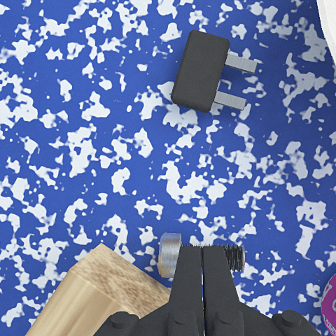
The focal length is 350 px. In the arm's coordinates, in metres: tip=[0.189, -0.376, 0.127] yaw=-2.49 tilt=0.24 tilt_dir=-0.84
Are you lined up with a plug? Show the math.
Plug: pixel (206, 73)
Where the gripper would land: (201, 229)
Gap right in the picture ≈ 0.004 m
Gap up in the picture ≈ 0.090 m
Picture right, in the arm's axes = (cos(yaw), sin(yaw)) = (cos(-2.49), sin(-2.49)) = (-0.795, -0.606)
Picture up, in the arm's axes = (-sin(yaw), cos(yaw)) = (0.606, -0.795)
Move = gap right × picture right + gap up × picture up = 0.004 × (-0.795, -0.606) + 0.090 × (0.606, -0.795) = (0.051, -0.074) m
Target = tip + move = (0.189, -0.376) + (0.051, -0.074) = (0.240, -0.450) m
Length of the move = √(0.051² + (-0.074)²) = 0.090 m
Lined up (within 0.02 m)? 0.090 ≥ 0.02, so no
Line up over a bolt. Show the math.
Bolt: pixel (172, 251)
Where the gripper would land: (201, 229)
Gap right in the picture ≈ -0.015 m
Gap up in the picture ≈ -0.007 m
Picture right, in the arm's axes = (cos(yaw), sin(yaw)) = (cos(-2.49), sin(-2.49)) = (-0.795, -0.606)
Picture up, in the arm's axes = (-sin(yaw), cos(yaw)) = (0.606, -0.795)
Move = gap right × picture right + gap up × picture up = -0.015 × (-0.795, -0.606) + (-0.007) × (0.606, -0.795) = (0.008, 0.015) m
Target = tip + move = (0.189, -0.376) + (0.008, 0.015) = (0.197, -0.361) m
Length of the move = √(0.008² + 0.015²) = 0.017 m
Lined up already (within 0.02 m)? 0.017 < 0.02, so yes
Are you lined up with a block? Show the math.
Block: pixel (98, 295)
Where the gripper would land: (201, 229)
Gap right in the picture ≈ -0.048 m
Gap up in the picture ≈ -0.020 m
Picture right, in the arm's axes = (cos(yaw), sin(yaw)) = (cos(-2.49), sin(-2.49)) = (-0.795, -0.606)
Picture up, in the arm's axes = (-sin(yaw), cos(yaw)) = (0.606, -0.795)
Move = gap right × picture right + gap up × picture up = -0.048 × (-0.795, -0.606) + (-0.020) × (0.606, -0.795) = (0.026, 0.045) m
Target = tip + move = (0.189, -0.376) + (0.026, 0.045) = (0.215, -0.331) m
Length of the move = √(0.026² + 0.045²) = 0.052 m
Lined up (within 0.02 m)? 0.052 ≥ 0.02, so no
